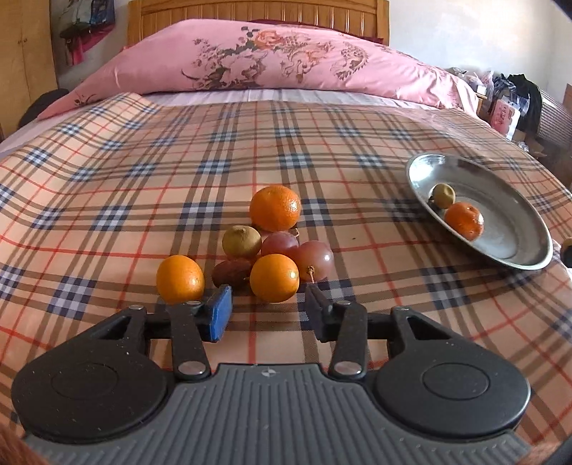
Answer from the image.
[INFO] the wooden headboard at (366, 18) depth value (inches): 56.4
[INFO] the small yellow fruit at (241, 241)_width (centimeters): 2.8
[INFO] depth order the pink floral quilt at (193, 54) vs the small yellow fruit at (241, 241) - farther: pink floral quilt
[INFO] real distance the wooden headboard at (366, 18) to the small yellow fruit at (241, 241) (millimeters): 2113
